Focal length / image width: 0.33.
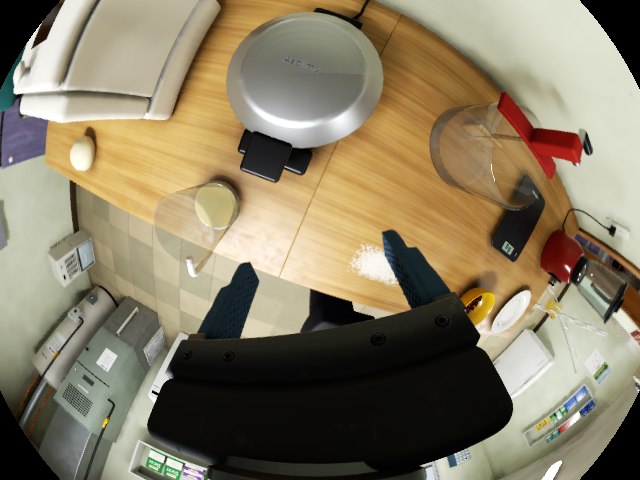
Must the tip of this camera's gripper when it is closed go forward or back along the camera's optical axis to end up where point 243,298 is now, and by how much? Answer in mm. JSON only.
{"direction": "back", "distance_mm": 26}

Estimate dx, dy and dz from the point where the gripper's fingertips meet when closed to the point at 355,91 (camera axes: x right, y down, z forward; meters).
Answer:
(0.046, -0.195, 0.060)

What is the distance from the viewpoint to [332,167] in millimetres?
365

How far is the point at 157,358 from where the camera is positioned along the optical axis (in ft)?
5.901

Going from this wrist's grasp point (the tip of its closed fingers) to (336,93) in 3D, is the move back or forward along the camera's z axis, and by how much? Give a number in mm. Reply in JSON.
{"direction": "forward", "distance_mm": 61}

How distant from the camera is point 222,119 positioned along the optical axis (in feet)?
1.046

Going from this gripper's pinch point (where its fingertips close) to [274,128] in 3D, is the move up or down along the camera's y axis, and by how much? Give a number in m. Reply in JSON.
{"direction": "up", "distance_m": 0.154}

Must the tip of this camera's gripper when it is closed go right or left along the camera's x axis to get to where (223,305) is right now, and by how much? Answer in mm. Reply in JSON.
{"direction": "left", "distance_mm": 53}

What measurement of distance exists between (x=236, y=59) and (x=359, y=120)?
19.0cm

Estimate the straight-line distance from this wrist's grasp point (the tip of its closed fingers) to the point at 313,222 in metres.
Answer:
0.260

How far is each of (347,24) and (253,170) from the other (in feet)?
0.825

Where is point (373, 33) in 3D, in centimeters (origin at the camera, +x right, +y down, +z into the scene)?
(9.8, -37.9, 25.1)

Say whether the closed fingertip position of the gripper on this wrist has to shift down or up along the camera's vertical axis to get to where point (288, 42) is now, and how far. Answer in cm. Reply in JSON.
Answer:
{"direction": "up", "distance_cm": 25.8}

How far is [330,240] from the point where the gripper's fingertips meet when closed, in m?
0.273

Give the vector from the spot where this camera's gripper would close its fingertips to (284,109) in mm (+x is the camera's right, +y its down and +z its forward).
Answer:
(-41, -172, 69)

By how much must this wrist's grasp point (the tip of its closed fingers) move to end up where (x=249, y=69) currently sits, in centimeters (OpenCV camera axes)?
(-8.6, -22.7, 4.2)

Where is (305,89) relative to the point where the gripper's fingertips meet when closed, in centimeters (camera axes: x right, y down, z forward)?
(-1.5, -19.4, 5.7)

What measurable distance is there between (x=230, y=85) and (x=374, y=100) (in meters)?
0.195

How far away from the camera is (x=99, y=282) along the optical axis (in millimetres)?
1589

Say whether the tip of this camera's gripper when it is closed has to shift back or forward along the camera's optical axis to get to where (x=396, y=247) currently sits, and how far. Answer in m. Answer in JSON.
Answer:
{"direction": "back", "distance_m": 0.032}
